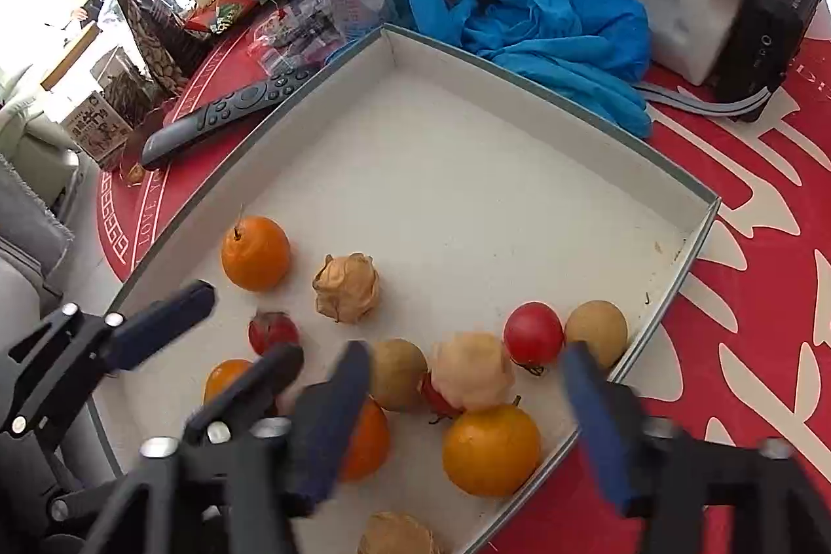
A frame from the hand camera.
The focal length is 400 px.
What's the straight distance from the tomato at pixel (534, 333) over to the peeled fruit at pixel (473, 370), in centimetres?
~3.2 centimetres.
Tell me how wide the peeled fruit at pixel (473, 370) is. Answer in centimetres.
~2.8 centimetres.
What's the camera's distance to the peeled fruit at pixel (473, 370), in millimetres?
~123 millimetres.
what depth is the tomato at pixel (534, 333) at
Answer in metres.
~0.145 metres.
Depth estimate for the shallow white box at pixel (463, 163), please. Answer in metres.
~0.204 metres.
